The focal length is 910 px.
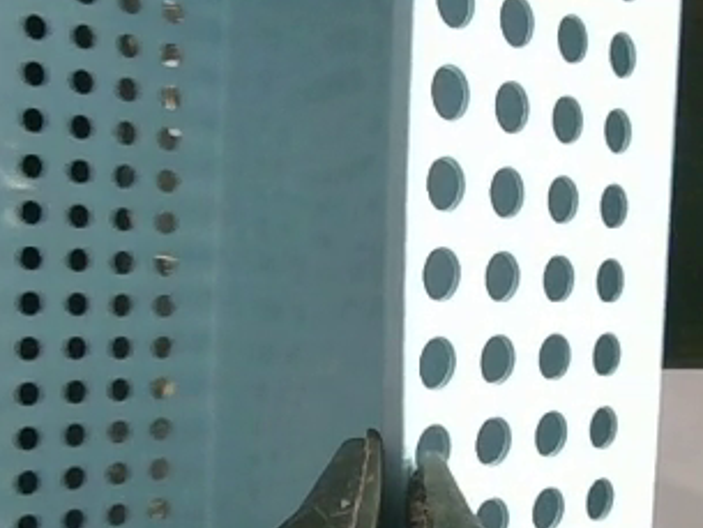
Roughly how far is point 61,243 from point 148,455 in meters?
0.071

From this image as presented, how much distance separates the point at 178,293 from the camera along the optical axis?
28.7cm

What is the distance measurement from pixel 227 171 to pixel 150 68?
0.124 feet

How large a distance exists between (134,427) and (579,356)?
0.166 meters

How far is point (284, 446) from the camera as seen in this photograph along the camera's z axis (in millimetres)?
273

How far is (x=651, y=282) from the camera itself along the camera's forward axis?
17.3 centimetres

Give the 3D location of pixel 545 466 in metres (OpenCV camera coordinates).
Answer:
(0.035, 0.036, 0.158)

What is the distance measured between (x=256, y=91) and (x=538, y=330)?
0.152m

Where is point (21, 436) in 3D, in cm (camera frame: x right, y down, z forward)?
(-9.8, 5.2, 27.0)

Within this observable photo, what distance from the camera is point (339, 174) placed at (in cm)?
25.5

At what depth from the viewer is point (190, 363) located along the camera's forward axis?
0.290 meters

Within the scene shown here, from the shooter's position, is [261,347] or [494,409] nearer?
[494,409]

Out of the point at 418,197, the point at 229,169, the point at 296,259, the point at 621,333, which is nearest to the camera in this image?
the point at 418,197

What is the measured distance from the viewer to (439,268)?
14.4 cm

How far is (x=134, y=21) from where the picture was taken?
0.909 feet

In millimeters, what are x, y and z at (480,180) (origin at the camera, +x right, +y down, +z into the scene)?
(21, -13, 147)

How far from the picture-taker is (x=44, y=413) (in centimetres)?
27.0

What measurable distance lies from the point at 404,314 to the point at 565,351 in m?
0.040

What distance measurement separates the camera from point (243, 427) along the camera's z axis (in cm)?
28.6

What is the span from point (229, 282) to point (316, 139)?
0.057 metres

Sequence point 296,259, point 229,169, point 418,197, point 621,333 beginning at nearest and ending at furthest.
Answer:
point 418,197 < point 621,333 < point 296,259 < point 229,169

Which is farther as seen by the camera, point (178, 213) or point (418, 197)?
point (178, 213)

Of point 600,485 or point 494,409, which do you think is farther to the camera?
point 600,485
